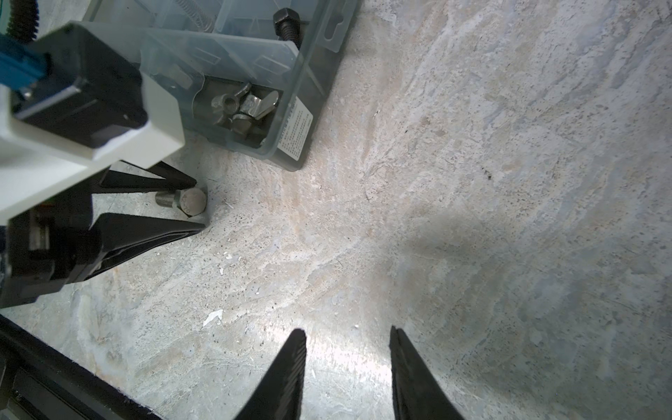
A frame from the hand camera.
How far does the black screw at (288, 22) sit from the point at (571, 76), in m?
0.205 metres

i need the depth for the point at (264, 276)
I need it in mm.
187 millimetres

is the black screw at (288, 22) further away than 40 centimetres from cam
no

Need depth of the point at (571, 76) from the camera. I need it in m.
0.143 metres

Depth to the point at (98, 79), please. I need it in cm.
8.9 centimetres

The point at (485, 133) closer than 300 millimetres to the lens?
yes

